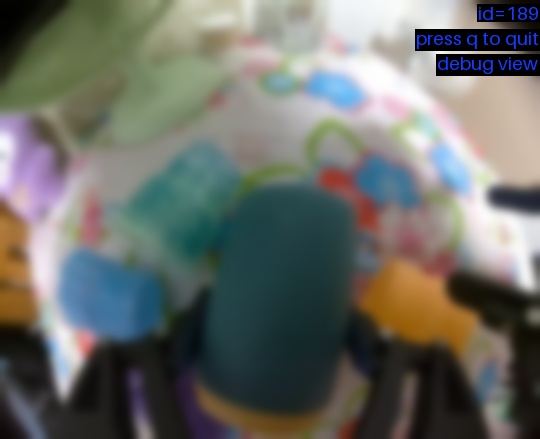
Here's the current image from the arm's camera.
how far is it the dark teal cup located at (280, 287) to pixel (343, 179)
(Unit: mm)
It comes to 131 mm.
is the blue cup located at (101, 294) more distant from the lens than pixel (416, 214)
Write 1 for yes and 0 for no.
0
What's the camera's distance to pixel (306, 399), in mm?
61 mm, roughly.
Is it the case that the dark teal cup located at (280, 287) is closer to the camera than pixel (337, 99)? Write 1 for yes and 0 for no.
1
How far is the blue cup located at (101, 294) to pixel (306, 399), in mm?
My estimate is 132 mm.
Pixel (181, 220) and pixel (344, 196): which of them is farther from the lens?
The farther one is pixel (344, 196).
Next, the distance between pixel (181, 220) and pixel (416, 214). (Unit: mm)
Straight line: 190 mm.
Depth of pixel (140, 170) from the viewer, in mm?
Roughly 181 mm from the viewpoint.
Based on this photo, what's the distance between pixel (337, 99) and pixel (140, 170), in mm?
Close to 234 mm.
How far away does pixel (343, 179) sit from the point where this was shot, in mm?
About 167 mm from the camera.
